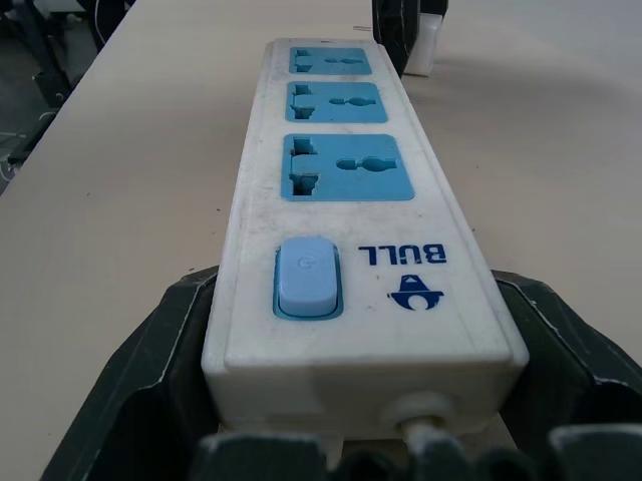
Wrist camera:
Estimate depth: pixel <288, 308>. 2.6 in.
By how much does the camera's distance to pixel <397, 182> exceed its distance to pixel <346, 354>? 1.3 in.
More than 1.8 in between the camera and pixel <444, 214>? Yes.
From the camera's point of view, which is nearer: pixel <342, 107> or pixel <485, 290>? Pixel <485, 290>.
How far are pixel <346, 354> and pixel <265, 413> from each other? 0.8 in.
